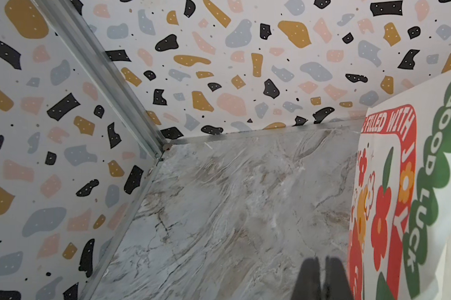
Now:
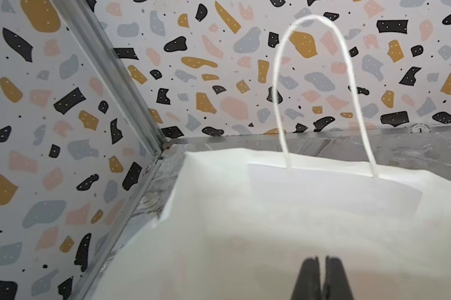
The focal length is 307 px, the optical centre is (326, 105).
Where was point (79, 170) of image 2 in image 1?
[78, 176]
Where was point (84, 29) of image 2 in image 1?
[73, 33]
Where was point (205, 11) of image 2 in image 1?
[193, 6]
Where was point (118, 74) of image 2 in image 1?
[112, 77]
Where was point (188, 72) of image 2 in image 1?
[182, 71]
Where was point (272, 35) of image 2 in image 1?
[263, 26]
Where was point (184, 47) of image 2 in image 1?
[175, 45]
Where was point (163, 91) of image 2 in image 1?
[159, 92]
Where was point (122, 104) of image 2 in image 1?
[118, 107]
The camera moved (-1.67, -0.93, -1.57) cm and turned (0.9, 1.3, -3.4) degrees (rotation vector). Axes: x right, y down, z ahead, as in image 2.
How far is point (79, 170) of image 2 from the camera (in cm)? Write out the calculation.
Same point in image 1: (78, 176)
Lens distortion: small, but non-square pixels can throw off triangulation
Estimated depth ≈ 52.6 cm
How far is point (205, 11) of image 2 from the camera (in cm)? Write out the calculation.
Same point in image 1: (193, 6)
Lens distortion: small, but non-square pixels can throw off triangulation
Estimated depth ≈ 52.6 cm
